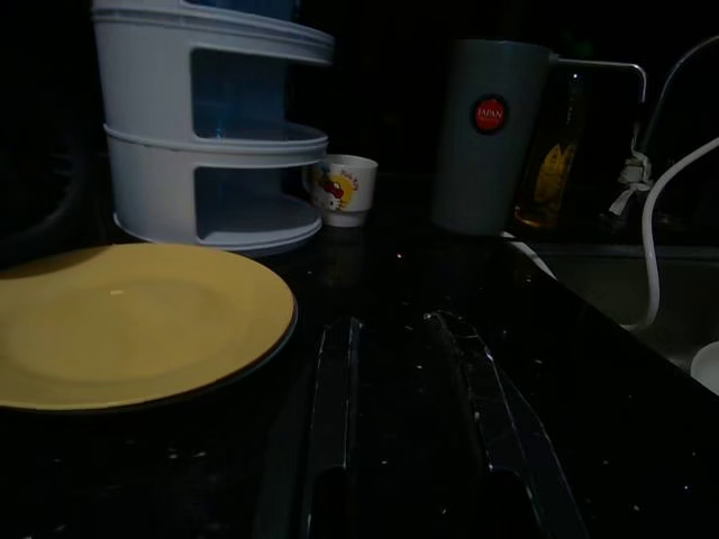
Input: Given 64 cm, is the plate @ (x=124, y=321) nearer the camera than that?
Output: Yep.
Input: i need the depth for the spot at (x=179, y=316)
(Unit: cm) A rough figure will do.
Output: About 33 cm.
Input: what is the distance from camera to the spot at (x=319, y=186) minus the distance to the spot at (x=173, y=193)
(Unit: cm) A rough figure will do.
Output: About 16 cm.
Input: Could you check if the spot at (x=179, y=218) is closer to the camera than 30 cm?
Output: Nope.
Input: How far is the spot at (x=471, y=412) from where the picture was taken? (Unit: cm) A rough figure will do.
Output: About 7 cm.
Input: Q: distance between the plate @ (x=124, y=321) and the spot at (x=444, y=336)? (Unit: cm) A rough figure will do.
Output: About 29 cm.
